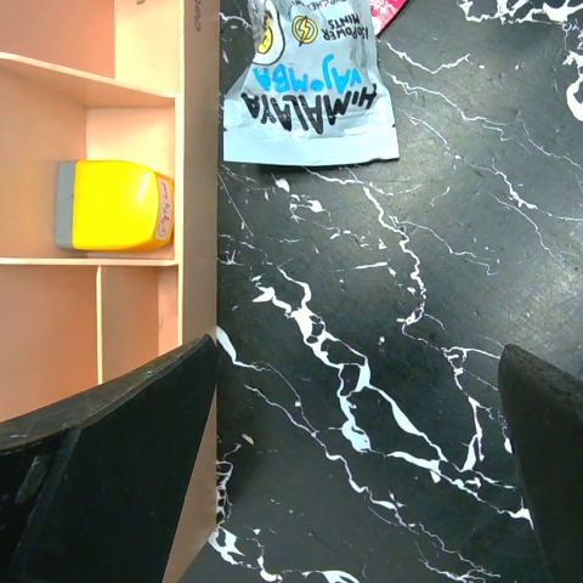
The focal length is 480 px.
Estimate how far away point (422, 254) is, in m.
0.258
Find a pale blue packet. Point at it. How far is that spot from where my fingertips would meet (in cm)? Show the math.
Where the fingertips would meet: pixel (354, 355), depth ≈ 14.9 cm
Pale blue packet: pixel (309, 103), depth ≈ 24.1 cm
Forward = object depth - fingertip depth = 24.1 - 14.9 = 9.2 cm
Right of the fingertips ≈ -2.4 cm
Down from the fingertips ≈ -11.6 cm
Total distance = √(forward² + right² + down²) = √(9.2² + (-2.4)² + (-11.6)²) = 15.0 cm
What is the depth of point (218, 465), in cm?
28.0
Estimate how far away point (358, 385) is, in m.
0.267
